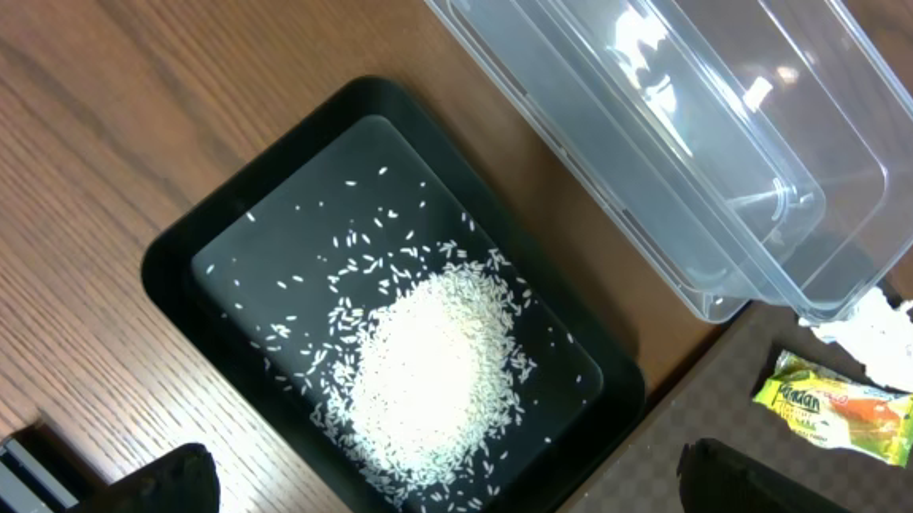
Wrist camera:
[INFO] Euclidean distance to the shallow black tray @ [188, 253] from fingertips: 0.279 metres
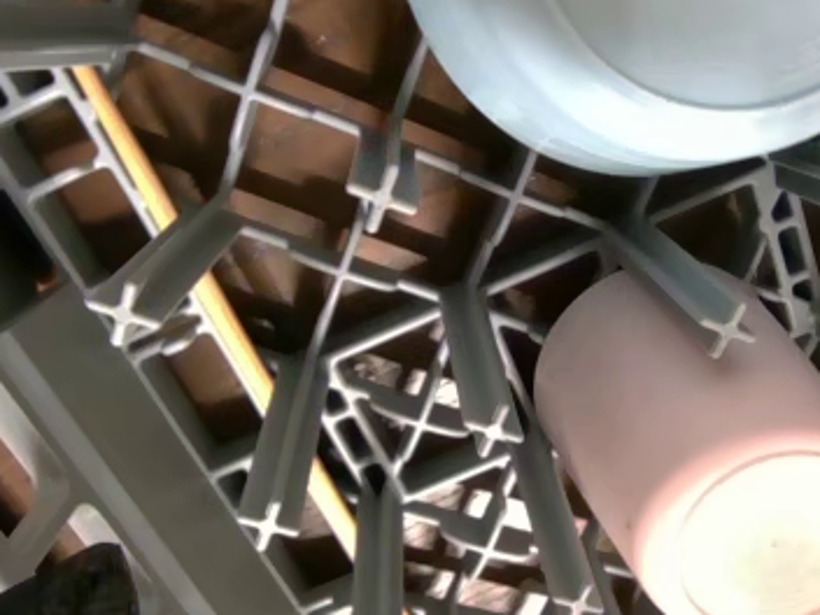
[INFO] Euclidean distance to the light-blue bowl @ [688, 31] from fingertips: 0.100 metres
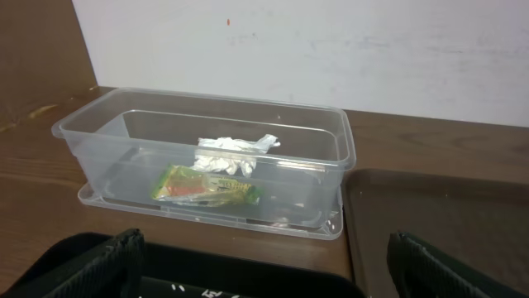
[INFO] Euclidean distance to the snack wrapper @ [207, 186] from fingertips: 0.212 metres
